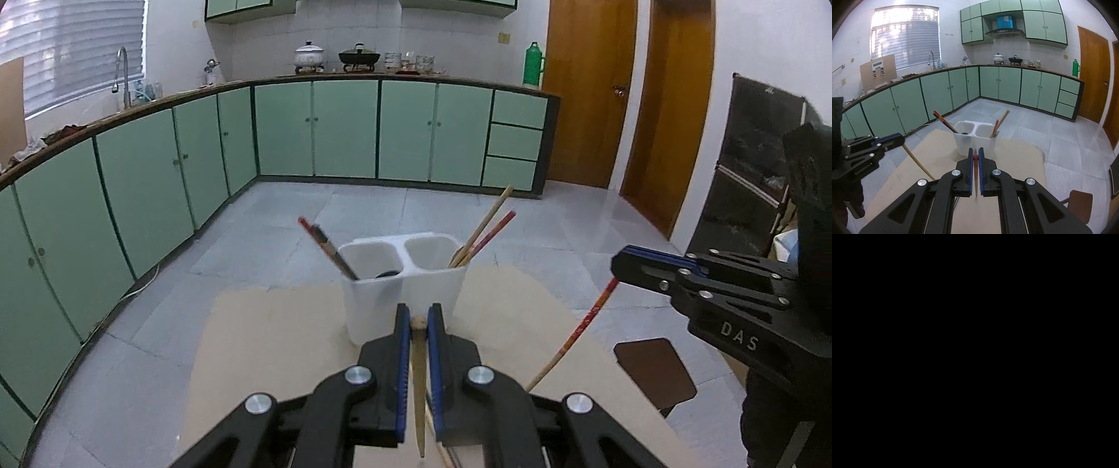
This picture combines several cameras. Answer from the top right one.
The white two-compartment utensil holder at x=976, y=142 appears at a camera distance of 0.36 m.
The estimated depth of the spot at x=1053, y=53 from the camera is 1.47 m.
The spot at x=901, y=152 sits 1.09 m from the camera.
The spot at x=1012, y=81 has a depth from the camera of 1.90 m.
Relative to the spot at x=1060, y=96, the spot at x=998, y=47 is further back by 0.73 m.
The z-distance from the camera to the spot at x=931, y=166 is 0.38 m.
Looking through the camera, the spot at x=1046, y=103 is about 1.66 m away.
